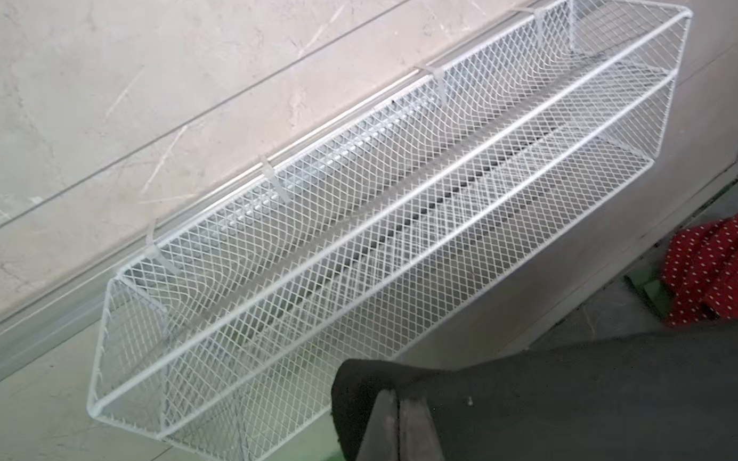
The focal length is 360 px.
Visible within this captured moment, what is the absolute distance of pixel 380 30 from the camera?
0.281 metres

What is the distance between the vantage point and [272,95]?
277mm

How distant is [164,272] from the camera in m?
0.290

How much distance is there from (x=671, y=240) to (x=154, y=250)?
0.702 meters

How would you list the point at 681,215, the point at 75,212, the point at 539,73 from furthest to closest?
the point at 681,215
the point at 539,73
the point at 75,212

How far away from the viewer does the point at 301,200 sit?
0.310m

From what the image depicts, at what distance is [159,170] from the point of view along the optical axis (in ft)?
0.904

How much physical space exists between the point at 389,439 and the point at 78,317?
0.301 meters

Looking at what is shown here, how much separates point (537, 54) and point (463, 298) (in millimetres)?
222

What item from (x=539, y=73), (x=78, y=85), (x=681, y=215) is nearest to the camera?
(x=78, y=85)

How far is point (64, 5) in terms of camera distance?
21.7cm

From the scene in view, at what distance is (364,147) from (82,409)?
331 millimetres

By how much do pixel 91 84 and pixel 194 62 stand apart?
61mm

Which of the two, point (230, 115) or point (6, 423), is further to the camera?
point (6, 423)

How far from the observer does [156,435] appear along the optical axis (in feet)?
0.722

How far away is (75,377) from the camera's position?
1.086 feet

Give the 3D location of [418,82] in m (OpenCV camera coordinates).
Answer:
(0.042, -0.117, 0.291)

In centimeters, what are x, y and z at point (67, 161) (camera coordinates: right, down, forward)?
(-19.9, -4.4, 25.4)

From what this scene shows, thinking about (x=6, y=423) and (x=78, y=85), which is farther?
(x=6, y=423)

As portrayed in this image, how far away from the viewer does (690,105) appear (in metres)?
0.479

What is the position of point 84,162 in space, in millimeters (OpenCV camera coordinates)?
(-191, -44, 258)

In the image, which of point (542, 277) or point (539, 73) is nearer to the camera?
point (539, 73)

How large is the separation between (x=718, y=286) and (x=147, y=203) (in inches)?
24.24
